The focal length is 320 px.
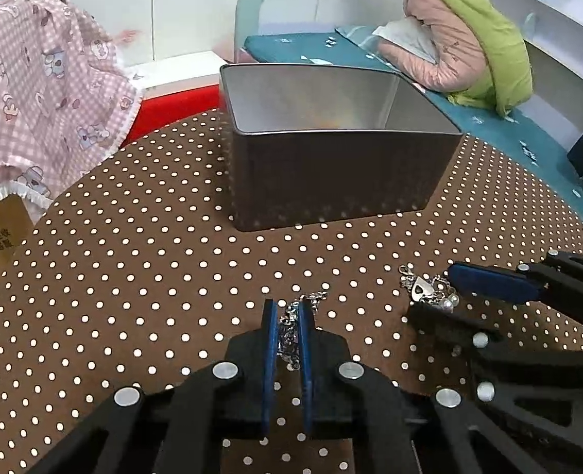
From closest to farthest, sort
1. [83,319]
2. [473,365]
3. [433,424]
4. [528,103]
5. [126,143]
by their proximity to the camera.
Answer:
[433,424]
[473,365]
[83,319]
[126,143]
[528,103]

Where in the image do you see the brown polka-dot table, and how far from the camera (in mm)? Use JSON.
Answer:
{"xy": [131, 269], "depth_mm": 161}

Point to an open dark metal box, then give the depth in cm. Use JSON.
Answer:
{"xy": [328, 145], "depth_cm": 15.3}

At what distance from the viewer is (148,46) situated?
1.060 metres

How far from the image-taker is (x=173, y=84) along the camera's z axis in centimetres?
98.6

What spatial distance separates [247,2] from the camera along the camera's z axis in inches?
43.07

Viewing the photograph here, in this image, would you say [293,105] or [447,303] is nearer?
[447,303]

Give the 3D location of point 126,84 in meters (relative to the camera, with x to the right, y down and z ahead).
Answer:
(-0.570, -0.525, 0.893)

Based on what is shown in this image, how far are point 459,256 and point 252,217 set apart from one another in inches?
5.59

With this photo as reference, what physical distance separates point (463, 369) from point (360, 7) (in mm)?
1802

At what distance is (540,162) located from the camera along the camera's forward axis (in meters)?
0.920

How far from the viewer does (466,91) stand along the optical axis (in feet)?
3.439

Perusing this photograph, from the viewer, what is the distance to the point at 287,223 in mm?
193

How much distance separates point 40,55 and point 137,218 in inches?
31.99

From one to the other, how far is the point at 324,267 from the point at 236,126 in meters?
0.091

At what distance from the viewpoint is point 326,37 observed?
1.365 meters

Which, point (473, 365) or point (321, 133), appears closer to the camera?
point (473, 365)

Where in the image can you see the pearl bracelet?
(428, 289)

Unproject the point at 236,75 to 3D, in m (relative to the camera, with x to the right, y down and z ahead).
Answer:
(-0.038, -0.111, 0.196)

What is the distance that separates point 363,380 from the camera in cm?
7.6

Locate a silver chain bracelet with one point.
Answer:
(290, 336)
